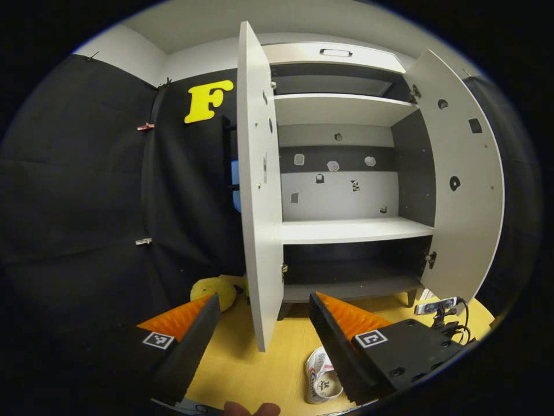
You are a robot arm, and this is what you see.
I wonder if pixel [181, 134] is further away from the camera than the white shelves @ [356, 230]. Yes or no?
Yes.
